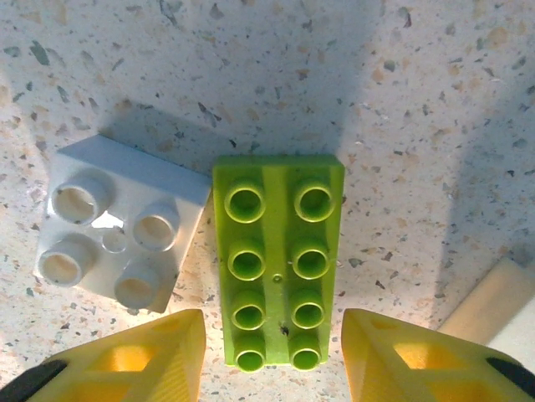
Is the list [the white lego near (117, 226), the green lego near (277, 260)] already sorted by image x from smallest to largest, with x growing rightward?

Yes

Which side of the green lego near (277, 260) needs a block so the white lego near (117, 226) can't slide sideways into it, right or left, from the camera's view?

Left

